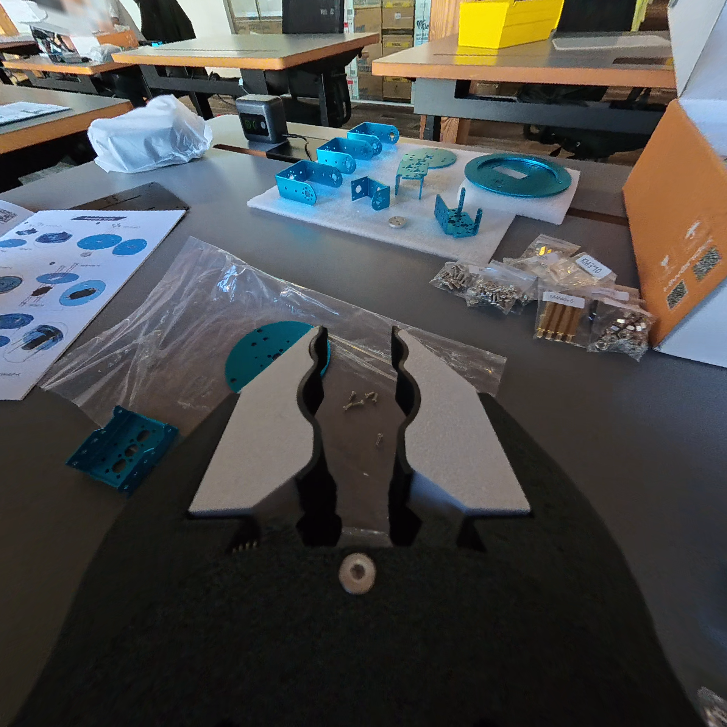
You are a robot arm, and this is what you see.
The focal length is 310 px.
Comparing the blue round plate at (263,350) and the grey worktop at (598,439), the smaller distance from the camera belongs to the grey worktop.
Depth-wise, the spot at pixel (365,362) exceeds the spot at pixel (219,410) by 0.14m.
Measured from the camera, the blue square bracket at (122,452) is 0.19m away.
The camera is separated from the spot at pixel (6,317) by 0.28m.
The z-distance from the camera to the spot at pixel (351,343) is 0.24m.
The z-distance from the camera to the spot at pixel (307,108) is 1.79m.
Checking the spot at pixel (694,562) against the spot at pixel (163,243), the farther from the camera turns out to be the spot at pixel (163,243).
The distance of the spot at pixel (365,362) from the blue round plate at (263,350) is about 0.08m.
